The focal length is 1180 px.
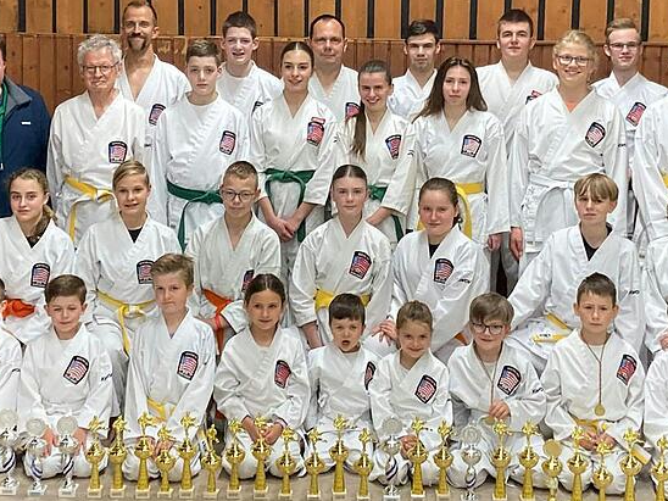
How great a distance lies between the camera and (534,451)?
464cm

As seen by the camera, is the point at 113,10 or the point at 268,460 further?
the point at 113,10

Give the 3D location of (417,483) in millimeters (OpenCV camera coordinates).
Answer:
(323, 902, 4573)

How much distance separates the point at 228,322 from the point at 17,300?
95 centimetres

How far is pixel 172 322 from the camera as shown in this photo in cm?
506

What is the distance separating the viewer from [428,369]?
16.1 feet

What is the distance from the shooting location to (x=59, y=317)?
4.94m

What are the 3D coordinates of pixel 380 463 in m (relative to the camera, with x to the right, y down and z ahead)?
(0.19, 0.85, 4.72)

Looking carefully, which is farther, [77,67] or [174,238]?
[77,67]

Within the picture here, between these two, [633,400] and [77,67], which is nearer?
[633,400]

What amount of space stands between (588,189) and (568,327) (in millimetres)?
643

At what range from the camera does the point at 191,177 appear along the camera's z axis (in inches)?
231

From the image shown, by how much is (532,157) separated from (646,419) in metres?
1.56

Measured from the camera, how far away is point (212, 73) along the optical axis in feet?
19.0

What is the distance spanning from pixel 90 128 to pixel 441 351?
2021 millimetres

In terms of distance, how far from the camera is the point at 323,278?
18.1ft

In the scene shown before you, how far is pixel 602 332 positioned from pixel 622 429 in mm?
407

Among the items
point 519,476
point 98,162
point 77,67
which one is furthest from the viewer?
point 77,67

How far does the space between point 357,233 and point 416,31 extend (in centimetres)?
125

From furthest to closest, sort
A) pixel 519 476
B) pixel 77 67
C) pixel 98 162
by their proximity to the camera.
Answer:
pixel 77 67
pixel 98 162
pixel 519 476

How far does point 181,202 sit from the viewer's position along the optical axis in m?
5.94

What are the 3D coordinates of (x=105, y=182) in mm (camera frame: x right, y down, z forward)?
(-1119, -334, 5803)

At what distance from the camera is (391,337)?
17.4 feet
